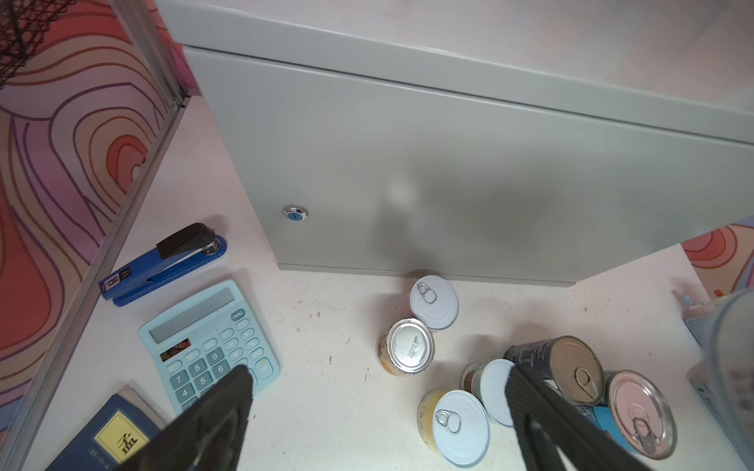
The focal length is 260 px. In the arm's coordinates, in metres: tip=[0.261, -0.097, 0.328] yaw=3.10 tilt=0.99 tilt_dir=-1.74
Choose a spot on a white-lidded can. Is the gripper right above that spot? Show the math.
White-lidded can: at (430, 303)
Spot straight below the gripper: (332, 389)
Gap right in the picture ≈ 0.131 m
Gap up in the picture ≈ 0.102 m
Picture right, in the arm's axes = (cos(yaw), sin(yaw)) = (cos(3.10), sin(3.10)) = (-0.999, 0.042)
Picture up, in the arm's axes = (-sin(yaw), cos(yaw)) = (-0.042, -0.999)
Move = gap right × picture right + gap up × picture up = 0.131 × (-0.999, 0.042) + 0.102 × (-0.042, -0.999) = (-0.135, -0.096) m
New position = tip + move = (0.261, -0.097) + (-0.135, -0.096) = (0.126, -0.193) m
Distance to move = √((-0.135)² + (-0.096)²) = 0.166 m
Lined up (within 0.02 m)? 0.166 ≥ 0.02, so no
